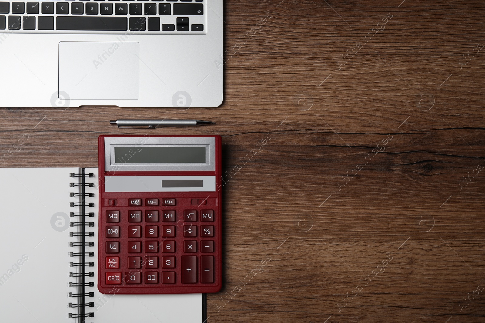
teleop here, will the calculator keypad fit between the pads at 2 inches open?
no
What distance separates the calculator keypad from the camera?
18.4 inches
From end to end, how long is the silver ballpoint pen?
5.3 inches
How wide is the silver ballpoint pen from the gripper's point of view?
0.4 inches
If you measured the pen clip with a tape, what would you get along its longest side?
2.1 inches
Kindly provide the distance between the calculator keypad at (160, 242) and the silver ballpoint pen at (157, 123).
6.0 inches
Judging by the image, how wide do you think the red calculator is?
6.1 inches
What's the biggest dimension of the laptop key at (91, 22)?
3.6 inches
